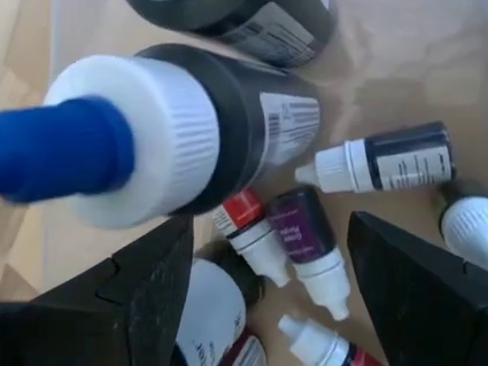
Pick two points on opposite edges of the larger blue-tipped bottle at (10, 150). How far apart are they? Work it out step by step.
Real size ≈ 1.2 cm
Opposite edges: (5, 110), (18, 202)
Apparent size = √((18 - 5)² + (202 - 110)²) = 93 px
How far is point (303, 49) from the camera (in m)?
0.120
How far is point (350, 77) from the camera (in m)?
0.135
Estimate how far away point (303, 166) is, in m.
0.140
